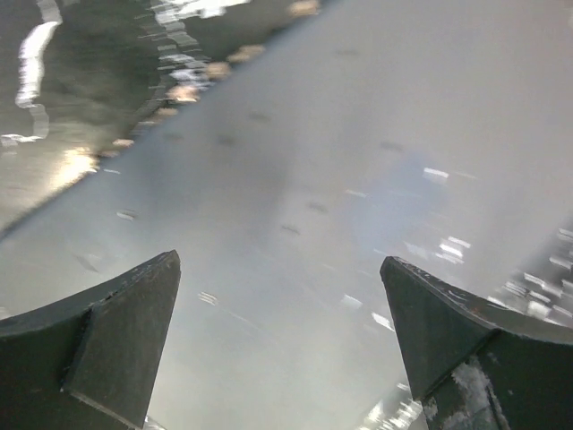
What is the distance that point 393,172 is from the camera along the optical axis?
25.0 cm

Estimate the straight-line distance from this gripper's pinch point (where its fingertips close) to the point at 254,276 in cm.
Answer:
8.5

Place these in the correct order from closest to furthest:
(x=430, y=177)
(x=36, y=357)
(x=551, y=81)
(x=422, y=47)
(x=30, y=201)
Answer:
1. (x=36, y=357)
2. (x=30, y=201)
3. (x=422, y=47)
4. (x=430, y=177)
5. (x=551, y=81)

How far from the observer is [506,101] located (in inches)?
10.70

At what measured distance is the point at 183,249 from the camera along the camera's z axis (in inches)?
8.20

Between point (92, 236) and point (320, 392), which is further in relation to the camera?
point (320, 392)

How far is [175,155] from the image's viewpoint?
0.195 m

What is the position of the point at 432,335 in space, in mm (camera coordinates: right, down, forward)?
(43, 35, 103)

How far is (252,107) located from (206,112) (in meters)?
0.027

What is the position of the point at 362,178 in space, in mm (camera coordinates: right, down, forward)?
(51, -27, 242)

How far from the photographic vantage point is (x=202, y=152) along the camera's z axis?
0.199 meters

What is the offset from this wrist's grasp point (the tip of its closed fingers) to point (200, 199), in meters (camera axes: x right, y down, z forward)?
(-0.050, -0.030, 0.056)

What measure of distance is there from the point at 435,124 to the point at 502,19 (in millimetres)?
91

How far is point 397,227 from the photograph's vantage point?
0.862ft

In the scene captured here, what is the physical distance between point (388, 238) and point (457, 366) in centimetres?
17.8

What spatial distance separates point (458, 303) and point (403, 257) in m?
0.184

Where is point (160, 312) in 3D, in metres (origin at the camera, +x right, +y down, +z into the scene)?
(-0.046, 0.034, 0.125)

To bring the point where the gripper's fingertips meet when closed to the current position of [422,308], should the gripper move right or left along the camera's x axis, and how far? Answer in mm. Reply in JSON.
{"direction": "right", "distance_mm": 45}

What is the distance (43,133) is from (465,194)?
0.983ft

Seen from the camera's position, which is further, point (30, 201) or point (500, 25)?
point (500, 25)

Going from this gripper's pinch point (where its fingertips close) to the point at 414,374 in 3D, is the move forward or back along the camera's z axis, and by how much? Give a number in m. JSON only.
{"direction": "back", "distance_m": 0.034}

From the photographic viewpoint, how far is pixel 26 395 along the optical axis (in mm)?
61

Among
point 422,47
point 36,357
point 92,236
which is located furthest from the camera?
point 422,47

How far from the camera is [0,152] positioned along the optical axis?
202 millimetres

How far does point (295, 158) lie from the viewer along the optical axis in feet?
0.724

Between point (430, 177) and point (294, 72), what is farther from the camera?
point (430, 177)

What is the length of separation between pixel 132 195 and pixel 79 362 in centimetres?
13.1
